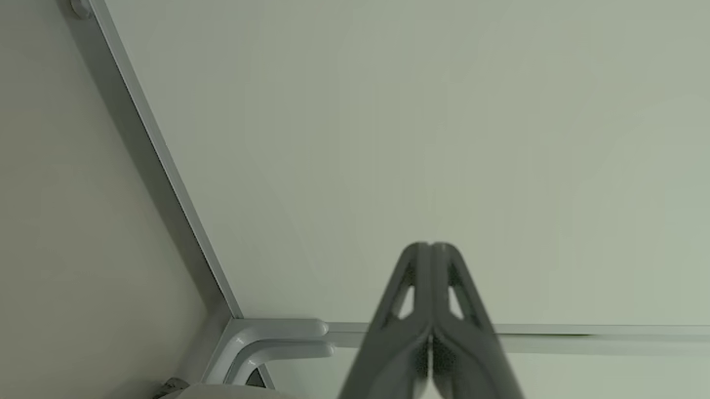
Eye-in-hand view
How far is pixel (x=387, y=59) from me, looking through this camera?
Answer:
616 mm
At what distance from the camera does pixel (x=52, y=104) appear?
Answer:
679 mm
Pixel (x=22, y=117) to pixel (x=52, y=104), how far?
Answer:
52 mm
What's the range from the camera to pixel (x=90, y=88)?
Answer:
748 mm
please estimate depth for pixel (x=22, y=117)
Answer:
634 mm
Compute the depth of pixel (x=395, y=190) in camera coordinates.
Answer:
706 mm
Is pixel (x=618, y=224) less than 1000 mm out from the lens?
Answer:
yes
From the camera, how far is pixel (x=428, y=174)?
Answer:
685 mm
